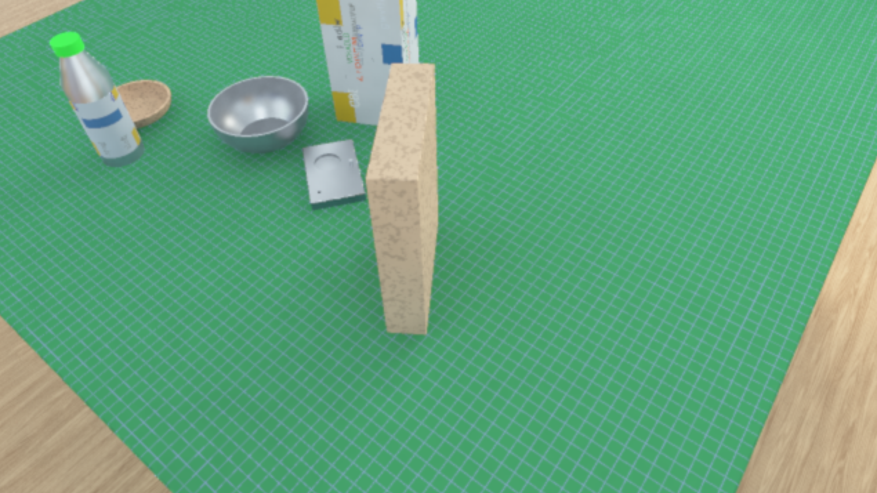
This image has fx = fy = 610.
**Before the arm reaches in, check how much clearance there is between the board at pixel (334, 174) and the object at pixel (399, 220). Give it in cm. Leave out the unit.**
5.4

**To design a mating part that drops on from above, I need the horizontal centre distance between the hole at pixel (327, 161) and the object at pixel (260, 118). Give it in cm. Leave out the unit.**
11.0

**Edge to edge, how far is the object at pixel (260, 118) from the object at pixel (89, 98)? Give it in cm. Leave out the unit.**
9.4

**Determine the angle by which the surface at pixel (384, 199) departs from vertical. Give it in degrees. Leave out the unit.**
0

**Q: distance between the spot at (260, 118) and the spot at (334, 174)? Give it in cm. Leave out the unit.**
16.7

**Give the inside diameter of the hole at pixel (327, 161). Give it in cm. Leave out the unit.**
3.1

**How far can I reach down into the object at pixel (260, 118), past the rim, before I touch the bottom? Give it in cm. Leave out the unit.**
4.6

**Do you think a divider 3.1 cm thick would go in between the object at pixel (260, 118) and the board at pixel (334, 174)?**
no

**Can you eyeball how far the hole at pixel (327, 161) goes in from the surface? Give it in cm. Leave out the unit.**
0.4

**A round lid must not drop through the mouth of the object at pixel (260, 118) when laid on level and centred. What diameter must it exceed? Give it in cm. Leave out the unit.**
11.7

